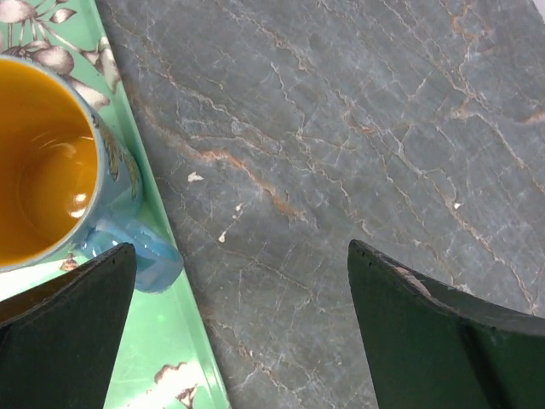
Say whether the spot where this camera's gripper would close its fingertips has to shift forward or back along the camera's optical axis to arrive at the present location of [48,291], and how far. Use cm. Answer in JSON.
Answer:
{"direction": "back", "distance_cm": 5.8}

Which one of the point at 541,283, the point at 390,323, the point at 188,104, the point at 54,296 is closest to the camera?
the point at 54,296

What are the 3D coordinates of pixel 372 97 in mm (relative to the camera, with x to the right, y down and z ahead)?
(77, -83, 291)

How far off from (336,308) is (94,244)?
18.6cm

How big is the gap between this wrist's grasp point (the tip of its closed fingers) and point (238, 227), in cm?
11.8

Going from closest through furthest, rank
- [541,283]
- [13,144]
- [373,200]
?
[13,144] < [373,200] < [541,283]

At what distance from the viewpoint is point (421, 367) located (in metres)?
0.090

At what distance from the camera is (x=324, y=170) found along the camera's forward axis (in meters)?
0.280

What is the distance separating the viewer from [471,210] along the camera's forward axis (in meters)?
0.302

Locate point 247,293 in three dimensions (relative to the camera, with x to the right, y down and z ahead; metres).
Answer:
(-0.018, 0.064, 0.264)

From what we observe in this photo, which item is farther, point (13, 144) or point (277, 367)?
point (277, 367)

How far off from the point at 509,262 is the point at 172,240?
26.4 centimetres

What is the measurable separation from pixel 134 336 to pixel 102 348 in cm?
14.6

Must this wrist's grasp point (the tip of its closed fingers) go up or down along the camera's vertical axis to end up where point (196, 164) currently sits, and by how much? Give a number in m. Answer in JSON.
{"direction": "up", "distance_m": 0.048}

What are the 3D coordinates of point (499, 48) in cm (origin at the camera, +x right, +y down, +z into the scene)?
(18.6, -12.9, 31.6)

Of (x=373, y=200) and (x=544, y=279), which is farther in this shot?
(x=544, y=279)

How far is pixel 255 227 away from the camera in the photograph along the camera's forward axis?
26.8cm

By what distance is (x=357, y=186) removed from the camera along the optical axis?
285 millimetres

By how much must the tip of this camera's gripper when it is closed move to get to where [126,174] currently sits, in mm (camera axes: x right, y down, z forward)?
(-61, -35, 34)

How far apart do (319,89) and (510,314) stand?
0.231 m

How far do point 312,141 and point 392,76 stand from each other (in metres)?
0.084

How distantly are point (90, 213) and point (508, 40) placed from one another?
1.146 feet

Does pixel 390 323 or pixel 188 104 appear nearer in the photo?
pixel 390 323

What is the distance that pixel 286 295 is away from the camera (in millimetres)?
270

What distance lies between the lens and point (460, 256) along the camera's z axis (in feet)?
0.978

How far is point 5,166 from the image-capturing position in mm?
202

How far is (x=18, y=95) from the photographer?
16.1cm
